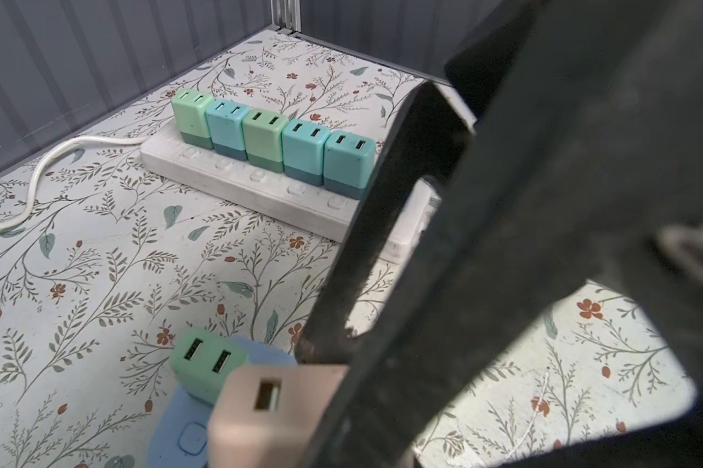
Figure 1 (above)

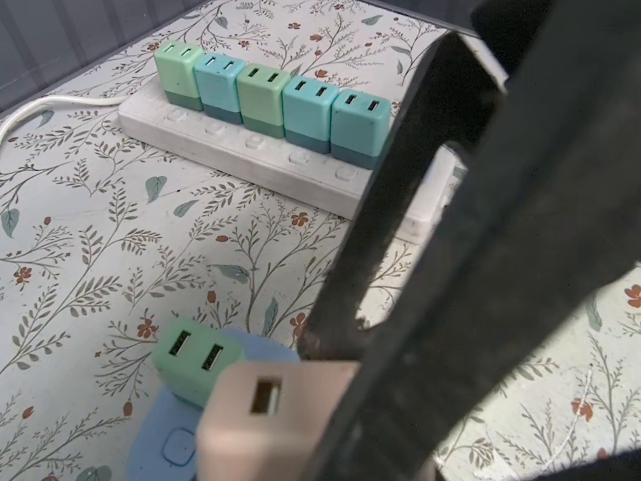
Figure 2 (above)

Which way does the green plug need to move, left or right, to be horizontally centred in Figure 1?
right
